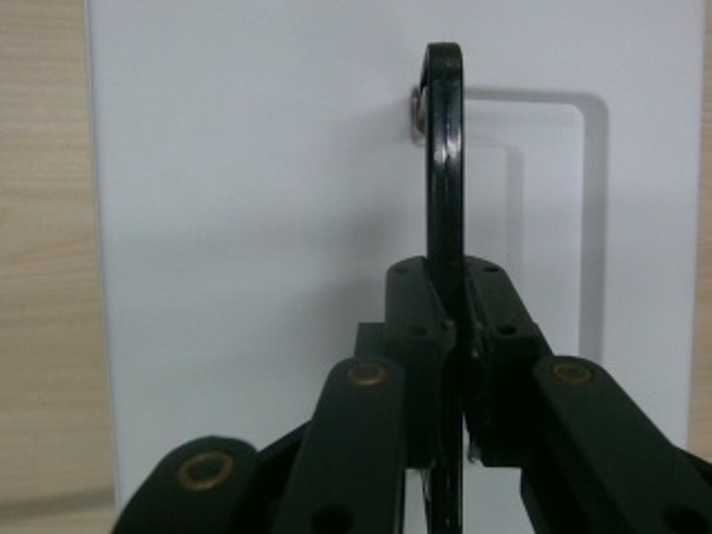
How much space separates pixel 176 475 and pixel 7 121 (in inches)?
10.80

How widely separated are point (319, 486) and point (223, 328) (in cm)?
13.4

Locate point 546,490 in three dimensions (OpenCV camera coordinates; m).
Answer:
(0.028, 0.033, 0.068)

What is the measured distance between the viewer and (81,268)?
27.3 centimetres

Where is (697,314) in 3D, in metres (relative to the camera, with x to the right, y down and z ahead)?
(0.232, 0.033, 0.308)

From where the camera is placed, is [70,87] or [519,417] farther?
[70,87]

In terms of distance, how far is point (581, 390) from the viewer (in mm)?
67

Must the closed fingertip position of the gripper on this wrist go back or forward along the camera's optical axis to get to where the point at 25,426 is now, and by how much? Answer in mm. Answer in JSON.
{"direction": "forward", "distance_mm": 168}

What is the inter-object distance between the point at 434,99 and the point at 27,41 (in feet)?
0.845

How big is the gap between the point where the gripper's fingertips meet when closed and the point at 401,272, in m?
0.011

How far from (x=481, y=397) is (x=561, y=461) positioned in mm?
20

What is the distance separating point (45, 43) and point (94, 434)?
210mm

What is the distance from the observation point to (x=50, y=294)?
273 mm

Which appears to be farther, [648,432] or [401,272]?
[401,272]

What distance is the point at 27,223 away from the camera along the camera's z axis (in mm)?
268

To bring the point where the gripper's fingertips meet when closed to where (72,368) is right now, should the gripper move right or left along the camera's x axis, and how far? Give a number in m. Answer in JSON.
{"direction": "left", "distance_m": 0.175}

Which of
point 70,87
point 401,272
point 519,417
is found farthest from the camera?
point 70,87

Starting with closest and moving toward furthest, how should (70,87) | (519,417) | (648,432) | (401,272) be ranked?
(648,432)
(519,417)
(401,272)
(70,87)

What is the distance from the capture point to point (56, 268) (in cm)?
27.2

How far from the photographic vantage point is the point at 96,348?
0.913ft

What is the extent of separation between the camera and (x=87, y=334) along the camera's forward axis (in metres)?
0.277

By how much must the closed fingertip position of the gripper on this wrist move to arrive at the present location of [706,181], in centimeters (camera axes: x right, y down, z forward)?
(20.8, -6.3, 18.1)

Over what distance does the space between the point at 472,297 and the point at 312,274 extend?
0.312 feet

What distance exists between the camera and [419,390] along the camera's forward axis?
0.079m

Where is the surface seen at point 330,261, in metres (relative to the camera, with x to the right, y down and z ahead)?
(-0.009, -0.002, 0.178)

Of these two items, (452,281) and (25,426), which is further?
(25,426)

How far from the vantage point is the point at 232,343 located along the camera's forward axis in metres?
0.180
